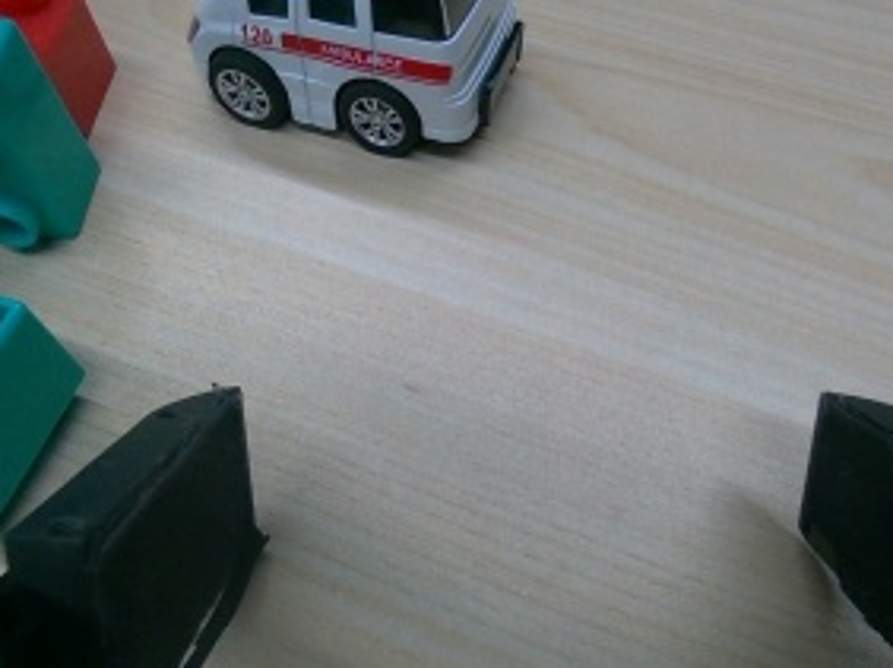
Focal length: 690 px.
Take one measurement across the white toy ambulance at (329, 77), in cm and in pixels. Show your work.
True size ≈ 6.0 cm
Edge pixels: (207, 77), (508, 77)
Apparent size = 508 − 207 = 301 px
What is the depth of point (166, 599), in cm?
6.7
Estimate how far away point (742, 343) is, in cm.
11.9
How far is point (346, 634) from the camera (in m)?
0.095
